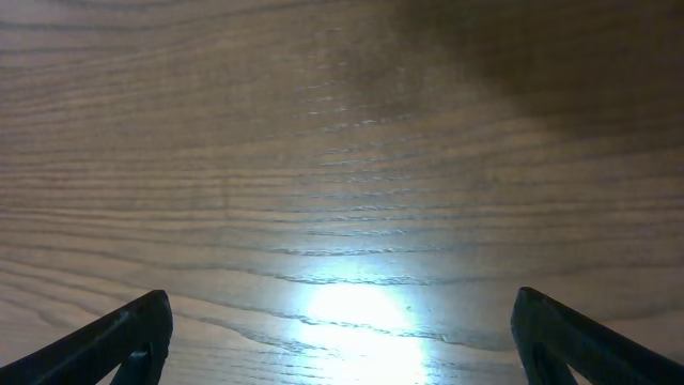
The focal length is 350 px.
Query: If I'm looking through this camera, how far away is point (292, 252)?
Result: ~7.9 inches.
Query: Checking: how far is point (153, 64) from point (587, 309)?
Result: ~10.5 inches.
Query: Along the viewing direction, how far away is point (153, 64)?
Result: ~8.1 inches.
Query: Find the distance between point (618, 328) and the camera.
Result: ~6.3 inches.
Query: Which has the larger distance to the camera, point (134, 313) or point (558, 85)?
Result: Point (558, 85).
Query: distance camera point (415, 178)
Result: ~6.9 inches.
